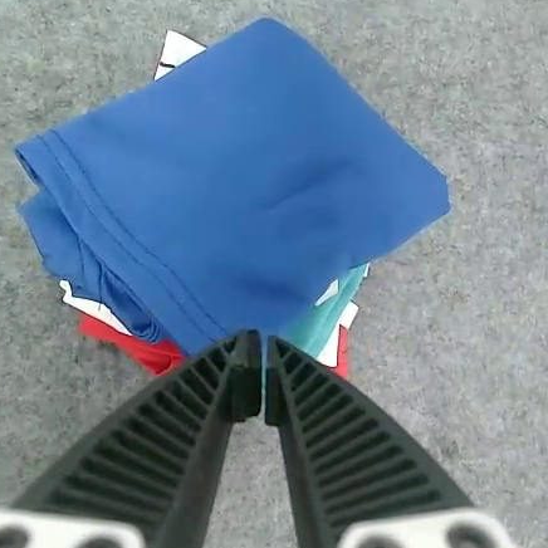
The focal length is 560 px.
| the blue shirt width (real) | 17.5 cm. |
| the blue shirt camera distance | 26.8 cm. |
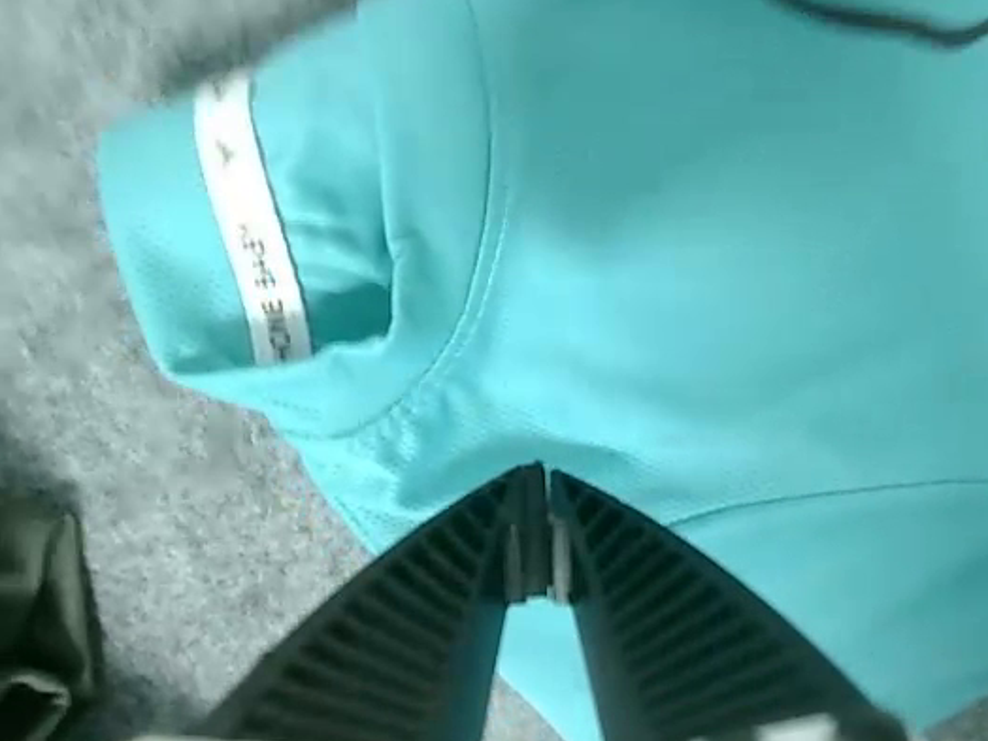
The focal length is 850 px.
| the white neck label width (real) | 1.1 cm. |
| the white neck label camera distance | 15.5 cm. |
